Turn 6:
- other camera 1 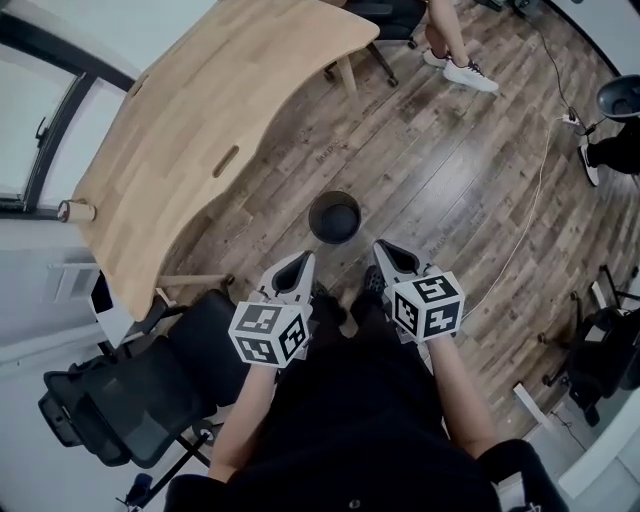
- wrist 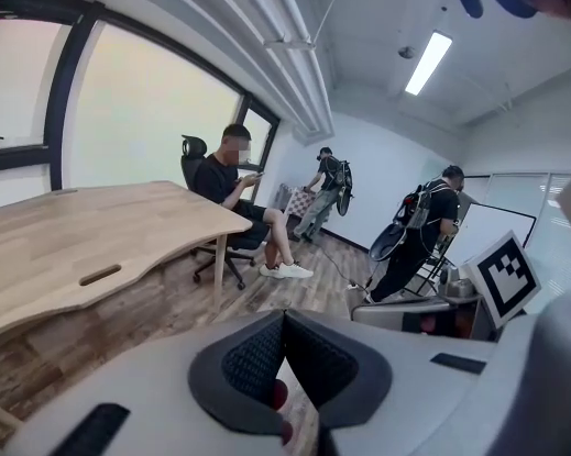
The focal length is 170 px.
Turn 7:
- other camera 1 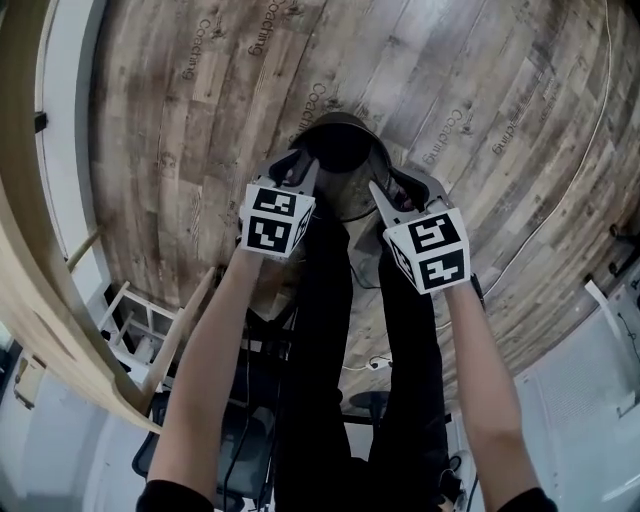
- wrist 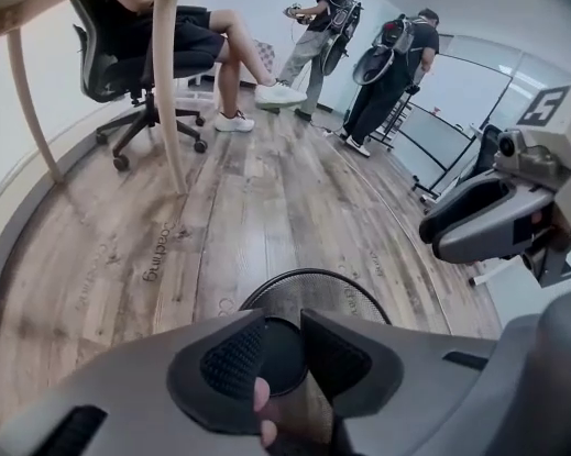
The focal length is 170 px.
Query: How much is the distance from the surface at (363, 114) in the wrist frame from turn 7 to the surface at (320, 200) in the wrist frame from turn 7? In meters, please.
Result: 1.24 metres.
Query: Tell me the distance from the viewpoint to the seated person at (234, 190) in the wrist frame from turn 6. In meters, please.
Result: 1.06 metres.
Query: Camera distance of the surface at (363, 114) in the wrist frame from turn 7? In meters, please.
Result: 1.33 metres.
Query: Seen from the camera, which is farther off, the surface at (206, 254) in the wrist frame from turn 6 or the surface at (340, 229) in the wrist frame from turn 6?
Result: The surface at (340, 229) in the wrist frame from turn 6.
